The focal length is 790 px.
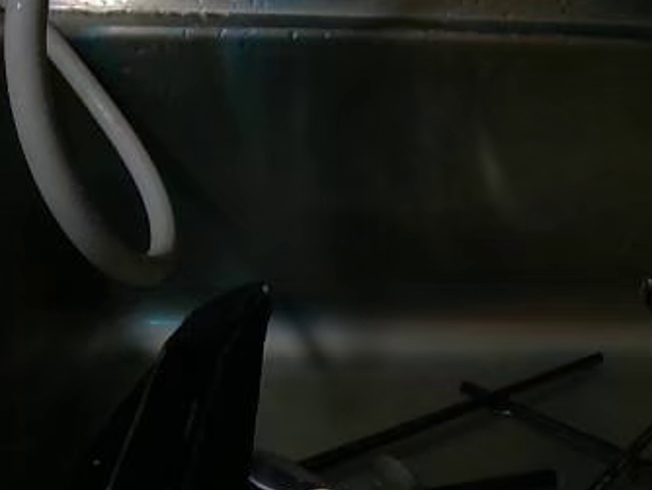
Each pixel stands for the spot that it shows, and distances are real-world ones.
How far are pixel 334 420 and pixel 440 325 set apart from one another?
8.5 cm

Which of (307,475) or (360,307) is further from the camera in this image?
(360,307)

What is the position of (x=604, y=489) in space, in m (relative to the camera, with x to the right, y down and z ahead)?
(0.141, 0.124, 0.395)

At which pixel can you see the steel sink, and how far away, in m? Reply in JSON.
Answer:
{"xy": [559, 143], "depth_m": 0.400}

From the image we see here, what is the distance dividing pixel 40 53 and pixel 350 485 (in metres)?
0.27

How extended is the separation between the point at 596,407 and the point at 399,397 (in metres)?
0.11

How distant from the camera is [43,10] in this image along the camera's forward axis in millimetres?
232

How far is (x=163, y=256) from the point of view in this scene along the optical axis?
0.30 meters

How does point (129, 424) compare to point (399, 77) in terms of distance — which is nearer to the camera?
point (129, 424)

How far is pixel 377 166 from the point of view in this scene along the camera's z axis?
41.1cm

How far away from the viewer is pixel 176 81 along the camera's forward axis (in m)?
0.39

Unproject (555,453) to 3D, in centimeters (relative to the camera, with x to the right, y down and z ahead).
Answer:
(12.3, 11.2, 41.9)

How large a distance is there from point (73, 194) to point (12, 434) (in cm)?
21.4

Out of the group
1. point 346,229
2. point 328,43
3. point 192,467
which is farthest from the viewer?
point 346,229

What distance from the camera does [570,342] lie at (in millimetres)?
465

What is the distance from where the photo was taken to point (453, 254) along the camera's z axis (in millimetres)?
444

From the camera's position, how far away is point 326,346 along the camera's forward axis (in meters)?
0.47

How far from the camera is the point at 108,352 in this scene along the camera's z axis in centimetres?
44.9

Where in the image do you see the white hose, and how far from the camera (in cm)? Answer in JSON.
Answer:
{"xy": [30, 26], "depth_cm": 22.9}
